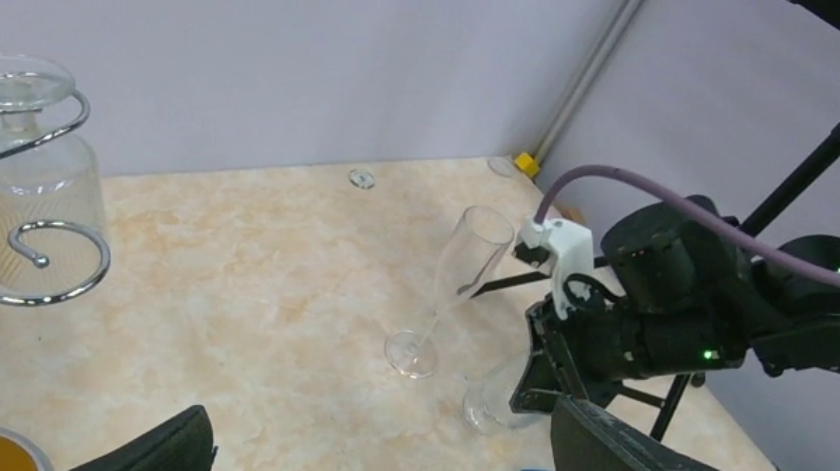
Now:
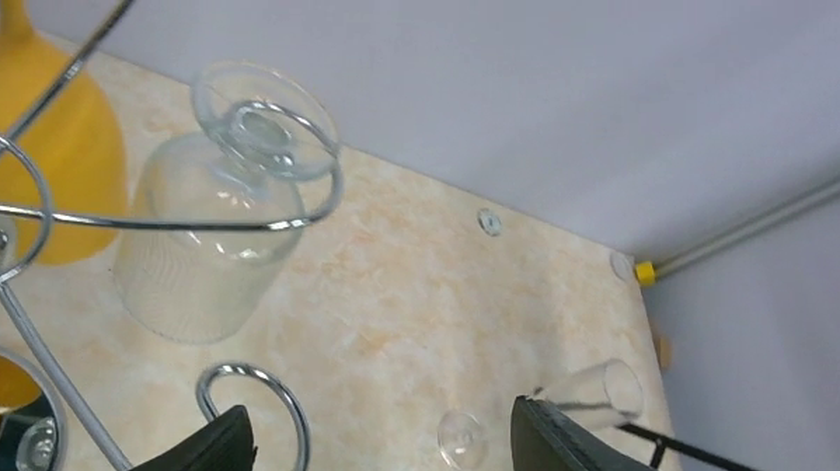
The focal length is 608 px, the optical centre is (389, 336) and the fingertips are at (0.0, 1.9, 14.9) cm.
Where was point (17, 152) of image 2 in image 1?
out of view
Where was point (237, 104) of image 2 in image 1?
out of view
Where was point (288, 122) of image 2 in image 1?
[25, 78]
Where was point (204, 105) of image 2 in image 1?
out of view
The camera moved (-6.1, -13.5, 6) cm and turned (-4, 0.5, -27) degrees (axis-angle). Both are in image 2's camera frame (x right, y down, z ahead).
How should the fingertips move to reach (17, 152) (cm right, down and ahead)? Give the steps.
Match in image 1: out of view, so can't triangulate
Depth by eye ≈ 18.3 cm
Right of the camera ≈ -11.4 cm
Down from the camera ≈ -5.6 cm
From the fingertips = (right, down, depth) - fingertips = (-11.4, -5.6, 18.3) - (0.0, 1.9, 14.9) = (-11.4, -7.5, 3.4) cm
Between the fingers? no
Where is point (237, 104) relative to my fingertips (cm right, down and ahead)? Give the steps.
Match in image 1: out of view, so can't triangulate
Depth by eye ≈ 21.4 cm
Right of the camera = (x - centre x) · depth / focal length = (237 - 389) · 21.4 / 608 = -5.3 cm
Down from the camera = (y - centre y) · depth / focal length = (104 - 336) · 21.4 / 608 = -8.2 cm
From the fingertips = (right, down, depth) - fingertips = (-5.3, -8.2, 21.4) - (0.0, 1.9, 14.9) = (-5.3, -10.1, 6.5) cm
Between the fingers? no
